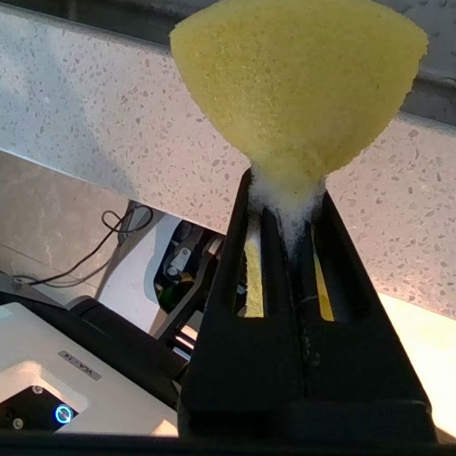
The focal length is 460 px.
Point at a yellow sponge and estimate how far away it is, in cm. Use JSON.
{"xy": [297, 57], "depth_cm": 9.4}
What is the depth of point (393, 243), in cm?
26.8
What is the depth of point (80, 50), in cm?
29.9
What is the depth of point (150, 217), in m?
1.086
